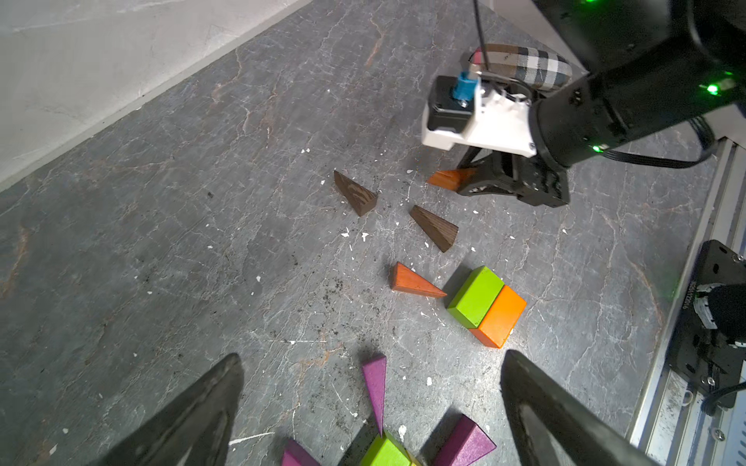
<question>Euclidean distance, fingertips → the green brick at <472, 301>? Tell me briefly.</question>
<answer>Around 221 mm to the green brick at <472, 301>.</answer>
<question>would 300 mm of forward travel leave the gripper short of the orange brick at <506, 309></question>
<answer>no</answer>
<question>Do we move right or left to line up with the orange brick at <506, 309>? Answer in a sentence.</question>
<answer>I'd say right.</answer>
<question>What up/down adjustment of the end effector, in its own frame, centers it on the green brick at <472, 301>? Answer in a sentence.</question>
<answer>The TCP, moving up or down in the gripper's own frame to center on the green brick at <472, 301>, needs to go 112 mm down.</answer>
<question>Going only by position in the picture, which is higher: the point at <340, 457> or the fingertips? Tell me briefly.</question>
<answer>The fingertips are higher in the picture.</answer>
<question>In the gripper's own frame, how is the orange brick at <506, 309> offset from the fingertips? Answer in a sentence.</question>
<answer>Shift 147 mm to the right, 119 mm down and 151 mm forward.</answer>
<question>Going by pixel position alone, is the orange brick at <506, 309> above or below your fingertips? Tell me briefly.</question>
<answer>In the image, the orange brick at <506, 309> is above the fingertips.</answer>
